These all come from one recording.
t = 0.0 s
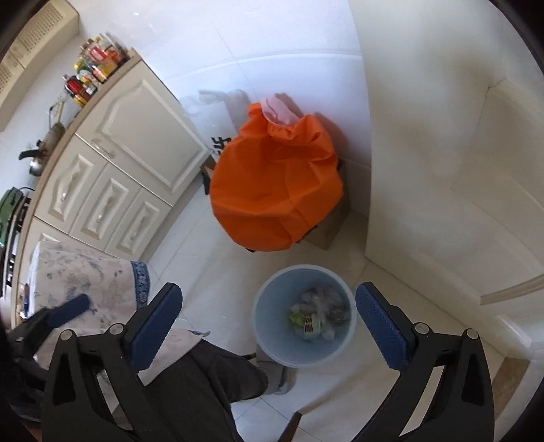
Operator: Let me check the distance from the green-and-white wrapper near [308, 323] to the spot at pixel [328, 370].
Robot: ~202 mm
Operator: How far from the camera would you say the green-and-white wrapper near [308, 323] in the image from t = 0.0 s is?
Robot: I'd estimate 596 mm.
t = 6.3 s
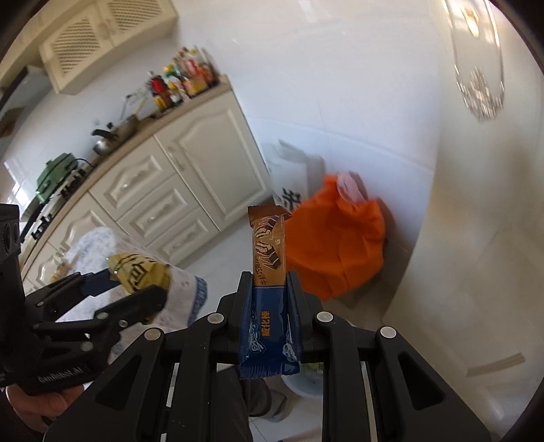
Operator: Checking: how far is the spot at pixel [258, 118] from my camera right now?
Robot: About 811 mm from the camera.
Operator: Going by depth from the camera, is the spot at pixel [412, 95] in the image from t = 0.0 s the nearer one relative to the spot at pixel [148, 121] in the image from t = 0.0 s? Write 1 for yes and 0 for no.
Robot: 1
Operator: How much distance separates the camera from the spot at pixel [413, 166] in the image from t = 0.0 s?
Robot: It's roughly 206 mm from the lens.
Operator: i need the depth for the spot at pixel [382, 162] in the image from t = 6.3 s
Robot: The depth is 432 mm.
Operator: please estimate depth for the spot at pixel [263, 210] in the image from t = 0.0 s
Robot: The depth is 464 mm.
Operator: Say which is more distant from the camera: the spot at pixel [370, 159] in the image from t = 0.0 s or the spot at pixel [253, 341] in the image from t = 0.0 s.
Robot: the spot at pixel [253, 341] in the image from t = 0.0 s
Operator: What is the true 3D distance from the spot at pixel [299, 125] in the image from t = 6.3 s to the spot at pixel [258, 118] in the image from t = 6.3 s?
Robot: It's about 269 mm.
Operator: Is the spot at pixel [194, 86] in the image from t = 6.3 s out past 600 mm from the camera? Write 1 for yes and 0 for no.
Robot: 1
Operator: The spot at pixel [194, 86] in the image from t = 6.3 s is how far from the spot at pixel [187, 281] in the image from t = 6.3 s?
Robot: I'd say 833 mm.
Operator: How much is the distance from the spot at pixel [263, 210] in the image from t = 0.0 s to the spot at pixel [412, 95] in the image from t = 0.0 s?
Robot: Straight line: 373 mm.
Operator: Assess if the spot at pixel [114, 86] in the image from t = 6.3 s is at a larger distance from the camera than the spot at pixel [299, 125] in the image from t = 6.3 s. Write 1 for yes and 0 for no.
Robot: 1
